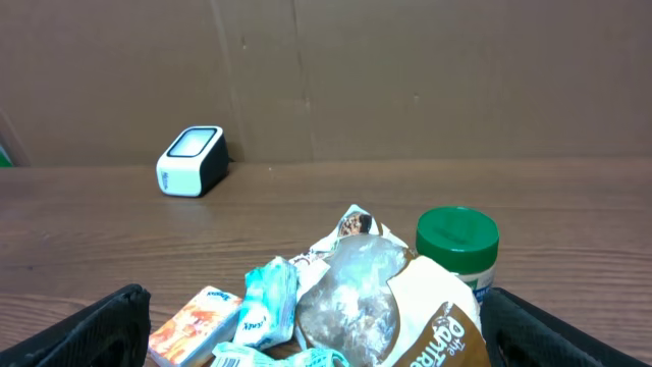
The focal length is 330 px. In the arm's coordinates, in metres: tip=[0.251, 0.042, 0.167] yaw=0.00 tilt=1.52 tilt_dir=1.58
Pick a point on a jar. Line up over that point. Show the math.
Jar: pixel (458, 236)
Spot straight below the gripper: below the image
Gap right in the image ≈ 0.100 m
Gap up in the image ≈ 0.153 m
Image right, in the arm's axes = (cos(yaw), sin(yaw)) = (cos(0.00), sin(0.00)) = (1.000, 0.000)
Image up, in the arm's axes = (-sin(yaw), cos(yaw)) = (0.000, 1.000)
Move = gap right × image right + gap up × image up = 0.100 × (1.000, 0.000) + 0.153 × (0.000, 1.000) = (0.100, 0.153) m
New position = tip + move = (0.251, 0.042) + (0.100, 0.153) = (0.351, 0.195) m
Distance to move = √(0.100² + 0.153²) = 0.183 m
Lined up already (within 0.02 m)? 0.183 ≥ 0.02, so no
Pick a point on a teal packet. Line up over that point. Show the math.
Teal packet: pixel (266, 324)
Spot straight below the gripper: below the image
Gap right in the image ≈ -0.063 m
Gap up in the image ≈ 0.119 m
Image right, in the arm's axes = (cos(yaw), sin(yaw)) = (cos(0.00), sin(0.00)) = (1.000, 0.000)
Image up, in the arm's axes = (-sin(yaw), cos(yaw)) = (0.000, 1.000)
Move = gap right × image right + gap up × image up = -0.063 × (1.000, 0.000) + 0.119 × (0.000, 1.000) = (-0.063, 0.119) m
New position = tip + move = (0.251, 0.042) + (-0.063, 0.119) = (0.188, 0.161) m
Distance to move = √((-0.063)² + 0.119²) = 0.135 m
Lined up already (within 0.02 m)? 0.135 ≥ 0.02, so no
